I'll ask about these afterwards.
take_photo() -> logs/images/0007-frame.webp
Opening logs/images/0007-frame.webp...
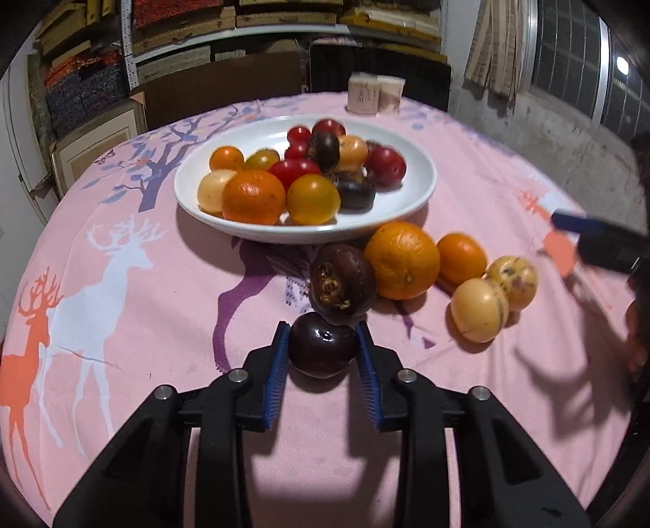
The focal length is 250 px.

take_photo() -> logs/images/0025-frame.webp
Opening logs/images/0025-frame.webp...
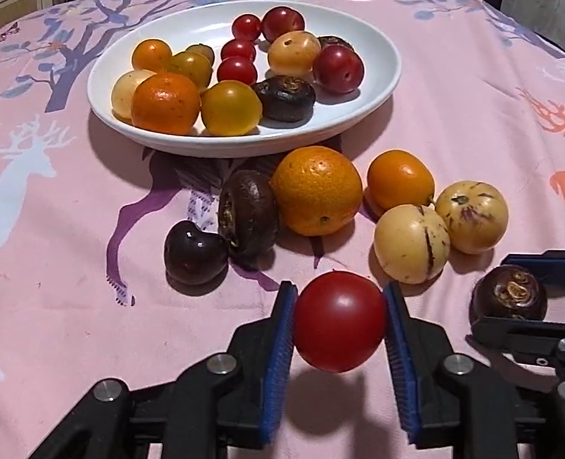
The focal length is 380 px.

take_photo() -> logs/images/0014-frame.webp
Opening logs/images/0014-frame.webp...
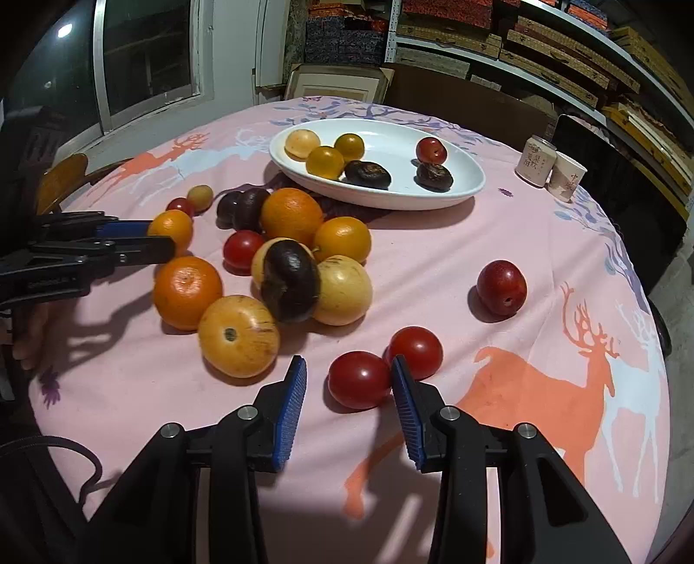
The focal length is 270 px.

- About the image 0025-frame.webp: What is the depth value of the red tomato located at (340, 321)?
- Approximately 10.4 cm.
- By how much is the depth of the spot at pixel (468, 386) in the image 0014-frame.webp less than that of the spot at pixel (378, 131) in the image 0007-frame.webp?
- 14.8 cm.
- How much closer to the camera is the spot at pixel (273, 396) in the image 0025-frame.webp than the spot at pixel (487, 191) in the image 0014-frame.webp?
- 23.6 cm.
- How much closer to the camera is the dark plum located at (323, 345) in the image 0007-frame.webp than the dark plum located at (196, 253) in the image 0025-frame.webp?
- 6.8 cm.
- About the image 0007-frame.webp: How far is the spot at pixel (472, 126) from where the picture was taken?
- Approximately 128.8 cm.
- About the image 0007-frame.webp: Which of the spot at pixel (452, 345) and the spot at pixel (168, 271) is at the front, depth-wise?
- The spot at pixel (452, 345).
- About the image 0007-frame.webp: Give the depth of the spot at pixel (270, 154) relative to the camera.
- Approximately 20.5 cm.
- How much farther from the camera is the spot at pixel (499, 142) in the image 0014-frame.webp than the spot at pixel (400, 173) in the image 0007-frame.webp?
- 30.1 cm.
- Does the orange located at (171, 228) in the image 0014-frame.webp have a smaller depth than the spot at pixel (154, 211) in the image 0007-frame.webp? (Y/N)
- Y.
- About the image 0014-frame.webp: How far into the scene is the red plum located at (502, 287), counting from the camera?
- Approximately 15.8 cm.
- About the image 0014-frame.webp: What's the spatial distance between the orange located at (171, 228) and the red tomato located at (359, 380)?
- Approximately 15.6 cm.
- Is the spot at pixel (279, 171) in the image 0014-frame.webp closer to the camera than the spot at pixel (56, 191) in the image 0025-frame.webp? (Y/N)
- N.
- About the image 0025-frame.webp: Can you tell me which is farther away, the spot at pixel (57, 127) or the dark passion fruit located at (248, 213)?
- The spot at pixel (57, 127).
